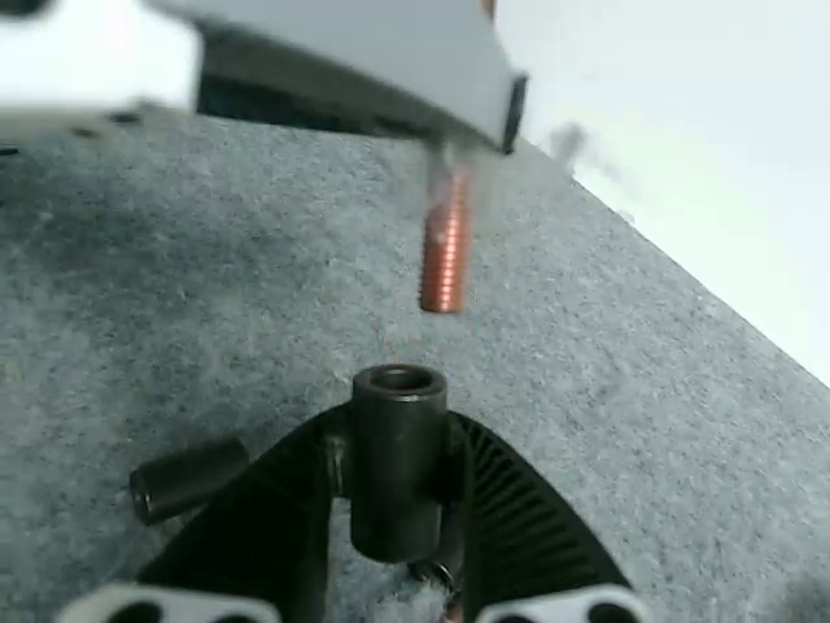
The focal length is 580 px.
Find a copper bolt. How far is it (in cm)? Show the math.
Location: (442, 278)
Edge pixels: (442, 311), (451, 175)
Size in pixels = √((451 - 442)² + (311 - 175)²) = 136 px
True size ≈ 2.5 cm
Depth = focal length × true size / size in pixels = 580 × 2.5 / 136 = 10.7 cm
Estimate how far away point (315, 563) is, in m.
0.086
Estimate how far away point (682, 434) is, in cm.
32.6
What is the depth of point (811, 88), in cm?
38.2
